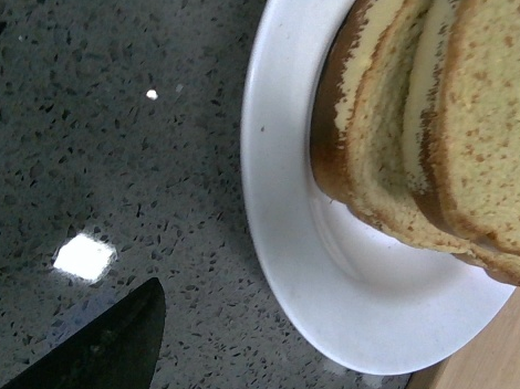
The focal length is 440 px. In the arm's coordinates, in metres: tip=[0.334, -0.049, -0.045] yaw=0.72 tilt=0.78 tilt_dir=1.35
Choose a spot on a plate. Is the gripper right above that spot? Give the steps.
Plate: pixel (386, 307)
Where the gripper would land: (269, 272)
Error right in the image: about 0.067 m
Error up in the image: about -0.025 m
Image right, in the arm's axes = (cos(yaw), sin(yaw)) = (cos(0.72), sin(0.72)) = (0.752, 0.659)
Image up, in the arm's axes = (-sin(yaw), cos(yaw)) = (-0.659, 0.752)
Move = error right * image right + error up * image up = 0.067 * (0.752, 0.659) + (-0.025) * (-0.659, 0.752) = (0.067, 0.025) m
Target = tip + move = (0.334, -0.049) + (0.067, 0.025) = (0.401, -0.024) m
Length of the move = sqrt(0.067^2 + 0.025^2) = 0.072 m
Lined up (within 0.02 m)? 0.072 >= 0.02, so no
